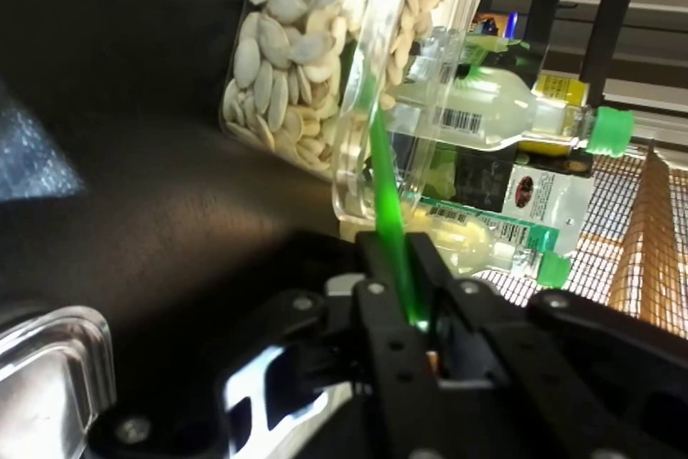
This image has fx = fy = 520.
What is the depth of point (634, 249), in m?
1.765
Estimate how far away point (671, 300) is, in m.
1.633
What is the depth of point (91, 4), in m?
0.144
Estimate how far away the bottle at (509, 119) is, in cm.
29.6
